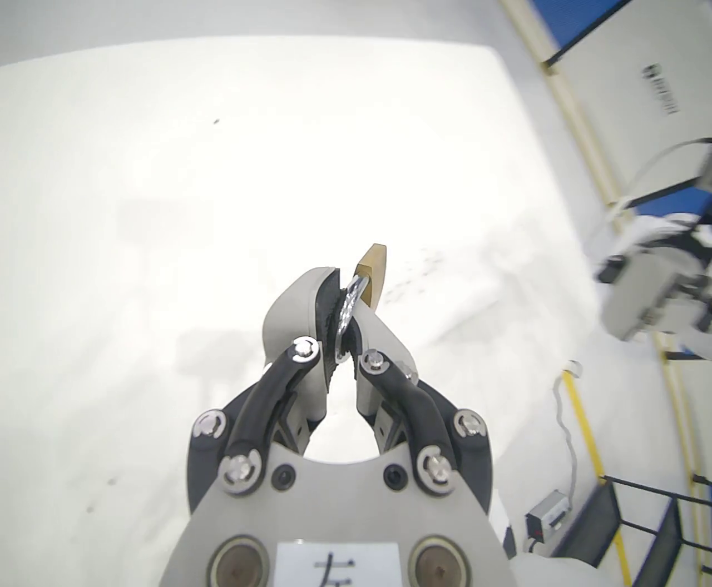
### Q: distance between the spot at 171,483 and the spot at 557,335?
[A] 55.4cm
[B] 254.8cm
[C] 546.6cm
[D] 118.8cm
A

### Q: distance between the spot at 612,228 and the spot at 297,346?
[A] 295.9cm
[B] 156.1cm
A

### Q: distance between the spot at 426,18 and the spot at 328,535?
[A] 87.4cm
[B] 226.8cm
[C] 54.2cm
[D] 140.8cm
B

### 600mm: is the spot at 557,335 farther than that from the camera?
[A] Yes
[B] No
B

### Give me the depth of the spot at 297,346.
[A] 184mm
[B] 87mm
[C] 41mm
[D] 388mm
B

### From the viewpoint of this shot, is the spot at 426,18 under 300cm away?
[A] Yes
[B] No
A

